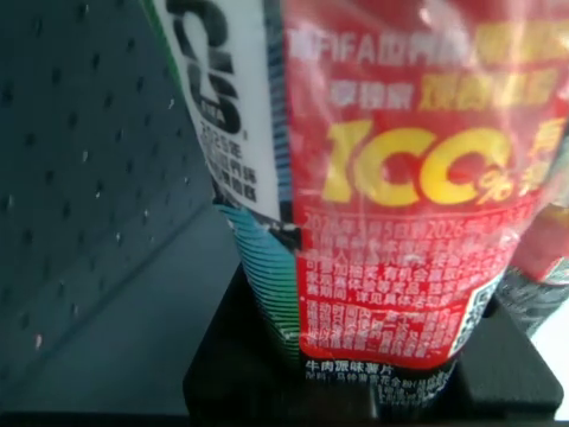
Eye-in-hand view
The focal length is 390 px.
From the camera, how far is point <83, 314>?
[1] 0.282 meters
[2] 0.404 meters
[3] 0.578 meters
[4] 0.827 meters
[1]
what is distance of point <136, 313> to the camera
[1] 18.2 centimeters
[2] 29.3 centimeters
[2]
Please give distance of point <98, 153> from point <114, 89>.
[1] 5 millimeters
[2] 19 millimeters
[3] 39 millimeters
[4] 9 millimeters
[3]
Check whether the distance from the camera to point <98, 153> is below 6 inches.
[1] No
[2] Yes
[1]
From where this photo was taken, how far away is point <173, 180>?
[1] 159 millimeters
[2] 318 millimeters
[2]
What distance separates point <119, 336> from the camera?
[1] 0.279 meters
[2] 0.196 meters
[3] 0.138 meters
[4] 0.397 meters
[1]
